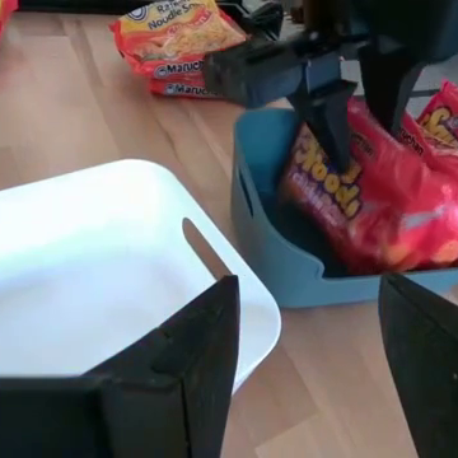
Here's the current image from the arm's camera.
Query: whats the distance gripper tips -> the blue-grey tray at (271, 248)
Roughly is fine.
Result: It measures 5 in.
